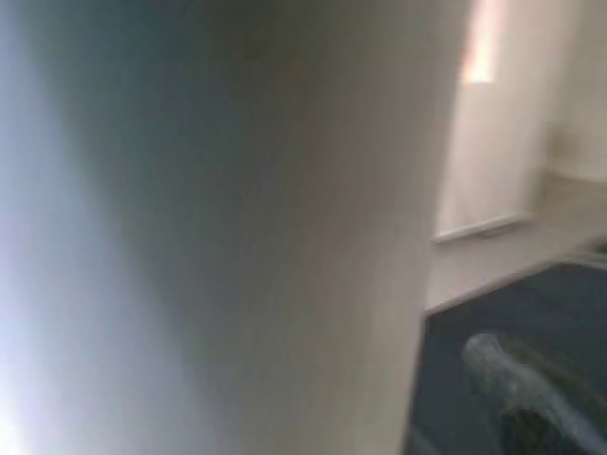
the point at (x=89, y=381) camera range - 2in.
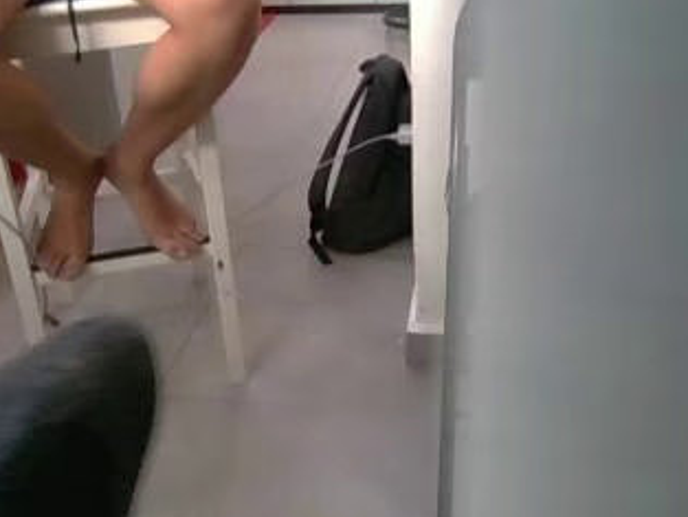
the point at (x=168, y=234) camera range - 48in.
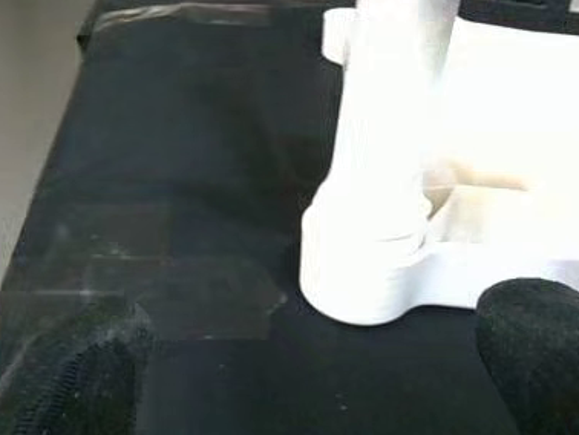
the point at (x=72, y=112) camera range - 18in.
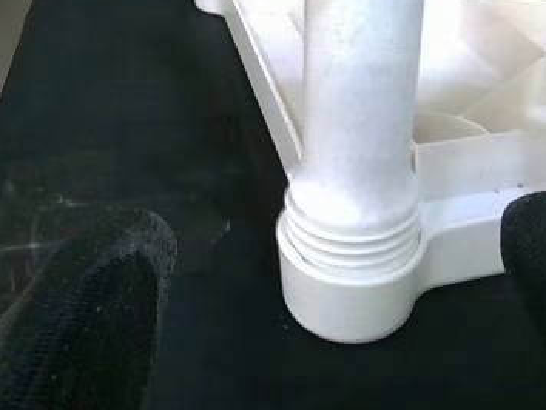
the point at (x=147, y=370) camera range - 4in.
